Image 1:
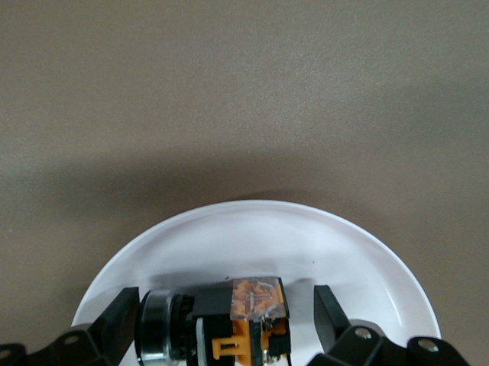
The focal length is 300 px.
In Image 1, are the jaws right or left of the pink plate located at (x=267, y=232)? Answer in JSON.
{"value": "left"}

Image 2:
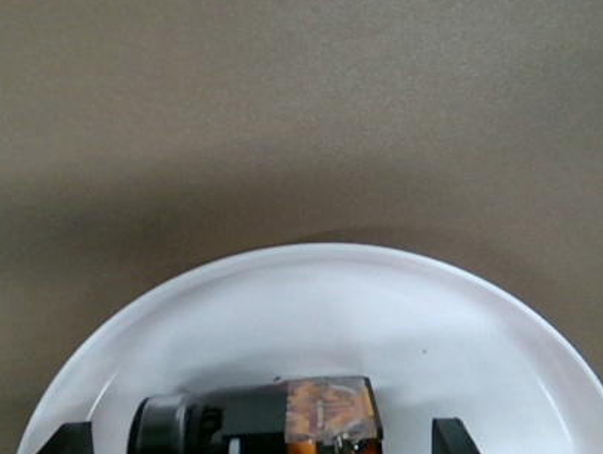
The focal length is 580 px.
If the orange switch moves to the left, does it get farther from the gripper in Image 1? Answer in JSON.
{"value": false}

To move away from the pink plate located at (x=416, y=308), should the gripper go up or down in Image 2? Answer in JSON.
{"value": "down"}

